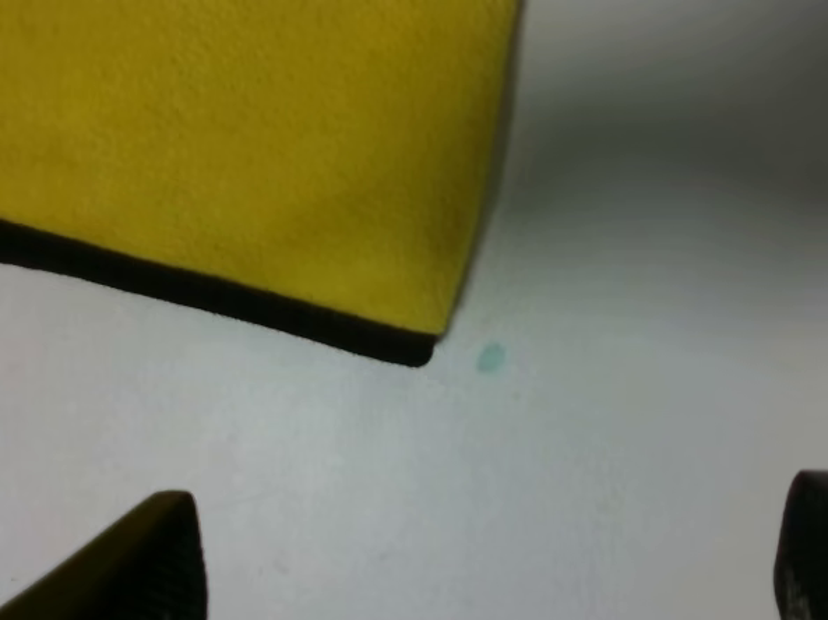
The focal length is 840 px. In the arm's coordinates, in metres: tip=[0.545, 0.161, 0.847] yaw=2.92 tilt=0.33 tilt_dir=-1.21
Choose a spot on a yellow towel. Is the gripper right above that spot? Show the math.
Yellow towel: at (261, 161)
Where the gripper would land: (536, 403)
Offset right in the image ~ -0.067 m
Offset up in the image ~ 0.063 m
Image right, in the arm's axes = (cos(yaw), sin(yaw)) = (cos(2.92), sin(2.92)) = (-0.976, 0.220)
Image up, in the arm's axes = (-sin(yaw), cos(yaw)) = (-0.220, -0.976)
Move = offset right * image right + offset up * image up = -0.067 * (-0.976, 0.220) + 0.063 * (-0.220, -0.976) = (0.052, -0.076) m
Goal = tip + move = (0.545, 0.161) + (0.052, -0.076) = (0.597, 0.085) m
Length of the move = sqrt(0.052**2 + (-0.076)**2) = 0.092 m
Lined up (within 0.02 m)? 0.092 >= 0.02, so no
